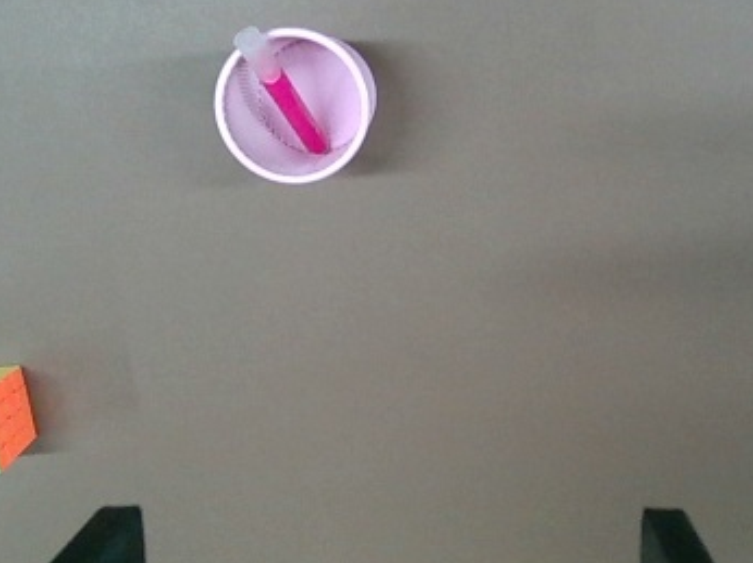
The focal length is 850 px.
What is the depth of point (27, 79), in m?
0.576
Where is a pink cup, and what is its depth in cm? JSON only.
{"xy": [238, 127], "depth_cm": 51.7}
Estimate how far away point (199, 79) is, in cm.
57.8
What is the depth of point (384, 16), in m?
0.570
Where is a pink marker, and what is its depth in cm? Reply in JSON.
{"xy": [297, 109], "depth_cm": 53.0}
